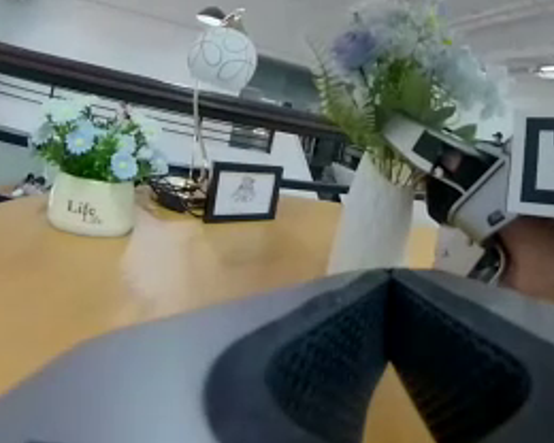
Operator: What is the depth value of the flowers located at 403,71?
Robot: 23.9 cm.
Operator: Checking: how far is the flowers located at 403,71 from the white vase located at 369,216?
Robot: 13.8 cm.
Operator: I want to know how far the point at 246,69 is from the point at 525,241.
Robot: 53.1 cm.
